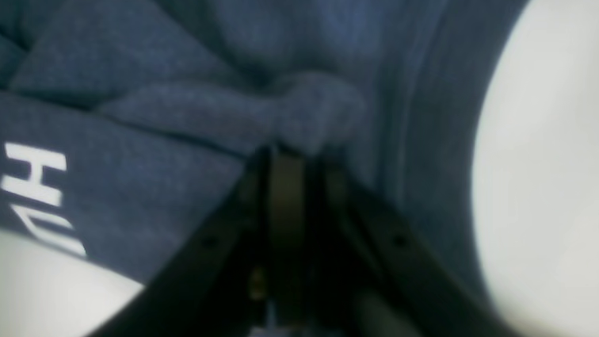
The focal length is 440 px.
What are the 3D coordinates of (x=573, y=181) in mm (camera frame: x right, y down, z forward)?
(82, 4, 129)

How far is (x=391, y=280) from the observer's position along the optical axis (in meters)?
0.073

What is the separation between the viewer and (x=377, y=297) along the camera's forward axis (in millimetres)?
77

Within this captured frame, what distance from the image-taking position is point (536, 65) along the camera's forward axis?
0.444 ft

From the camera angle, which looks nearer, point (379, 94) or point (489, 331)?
point (489, 331)

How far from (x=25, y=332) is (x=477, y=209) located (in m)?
0.249

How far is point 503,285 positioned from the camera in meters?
0.134

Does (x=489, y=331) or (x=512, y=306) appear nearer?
(x=489, y=331)

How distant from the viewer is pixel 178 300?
0.223 feet

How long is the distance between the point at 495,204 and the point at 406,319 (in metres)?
0.084

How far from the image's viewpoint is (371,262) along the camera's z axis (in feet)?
0.263

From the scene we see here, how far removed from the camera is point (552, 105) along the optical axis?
13.3cm

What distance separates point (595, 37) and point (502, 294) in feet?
0.269

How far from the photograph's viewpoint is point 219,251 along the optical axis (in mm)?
82

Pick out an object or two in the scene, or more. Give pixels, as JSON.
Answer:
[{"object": "T-shirt", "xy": [242, 14]}]

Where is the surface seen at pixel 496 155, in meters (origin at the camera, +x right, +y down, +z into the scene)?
(0.062, -0.004, 0.136)
